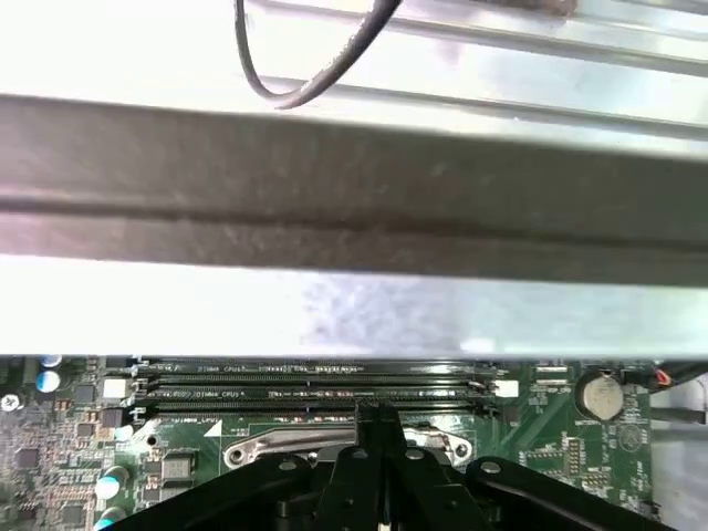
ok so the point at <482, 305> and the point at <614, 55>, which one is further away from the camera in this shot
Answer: the point at <614, 55>
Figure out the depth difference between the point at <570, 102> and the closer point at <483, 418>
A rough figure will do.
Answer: 0.05 meters
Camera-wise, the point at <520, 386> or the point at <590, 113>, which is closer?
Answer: the point at <520, 386>
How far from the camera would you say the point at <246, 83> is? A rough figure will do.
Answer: 0.21 meters
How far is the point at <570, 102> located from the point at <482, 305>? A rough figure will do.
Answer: 0.25 meters
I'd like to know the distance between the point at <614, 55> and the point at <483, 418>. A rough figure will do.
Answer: 0.22 meters
